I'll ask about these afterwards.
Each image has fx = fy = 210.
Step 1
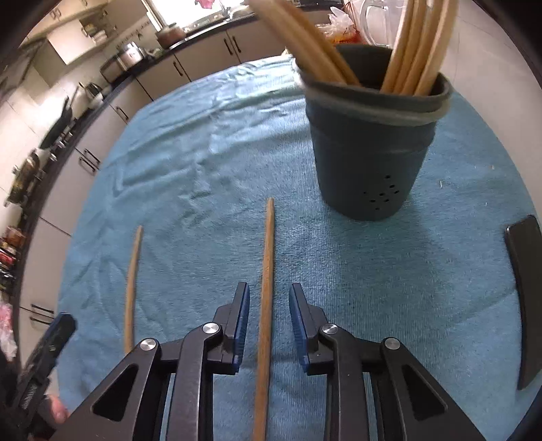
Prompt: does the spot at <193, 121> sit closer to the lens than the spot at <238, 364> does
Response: no

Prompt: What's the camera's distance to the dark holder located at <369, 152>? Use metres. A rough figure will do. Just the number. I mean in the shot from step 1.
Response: 0.08

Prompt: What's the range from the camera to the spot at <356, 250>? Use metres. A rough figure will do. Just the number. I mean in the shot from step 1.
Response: 0.13

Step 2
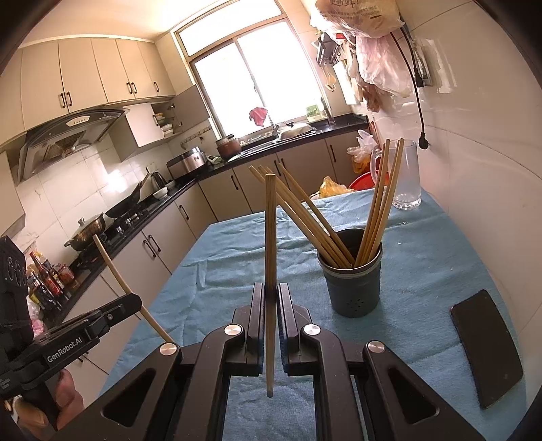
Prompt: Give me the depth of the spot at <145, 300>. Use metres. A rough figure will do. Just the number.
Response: 1.00

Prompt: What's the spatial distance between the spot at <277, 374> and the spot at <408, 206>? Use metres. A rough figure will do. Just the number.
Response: 0.44

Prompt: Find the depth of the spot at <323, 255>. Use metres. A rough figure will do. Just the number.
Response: 0.25

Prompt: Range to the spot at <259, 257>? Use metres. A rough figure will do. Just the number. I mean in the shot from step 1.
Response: 0.15

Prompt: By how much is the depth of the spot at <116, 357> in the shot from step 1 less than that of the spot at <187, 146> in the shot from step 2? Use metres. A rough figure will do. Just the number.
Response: 1.91

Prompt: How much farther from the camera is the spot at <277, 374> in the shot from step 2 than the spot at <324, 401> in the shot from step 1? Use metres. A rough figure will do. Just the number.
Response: 0.13

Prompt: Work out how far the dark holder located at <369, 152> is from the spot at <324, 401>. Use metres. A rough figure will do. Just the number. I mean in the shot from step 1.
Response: 0.14

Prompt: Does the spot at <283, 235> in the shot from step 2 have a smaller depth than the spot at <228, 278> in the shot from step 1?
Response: no

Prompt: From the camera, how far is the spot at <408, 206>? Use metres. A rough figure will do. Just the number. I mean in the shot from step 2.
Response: 0.40

